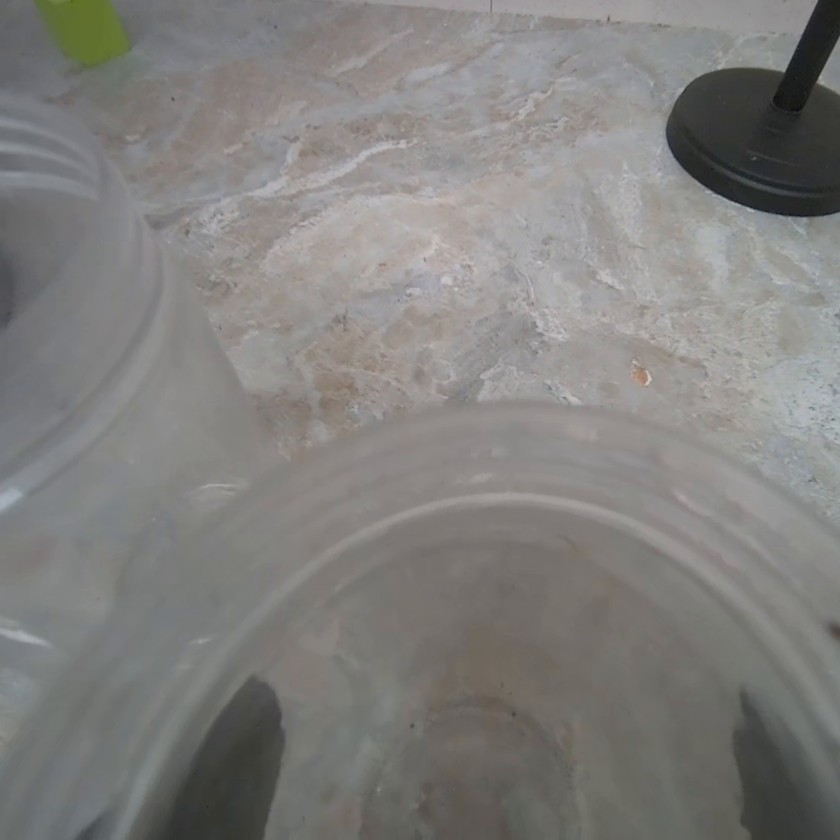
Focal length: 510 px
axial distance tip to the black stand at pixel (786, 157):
23.0 cm
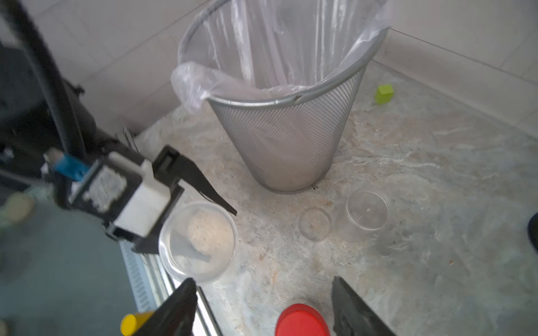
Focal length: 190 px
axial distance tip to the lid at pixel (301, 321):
7.5 cm
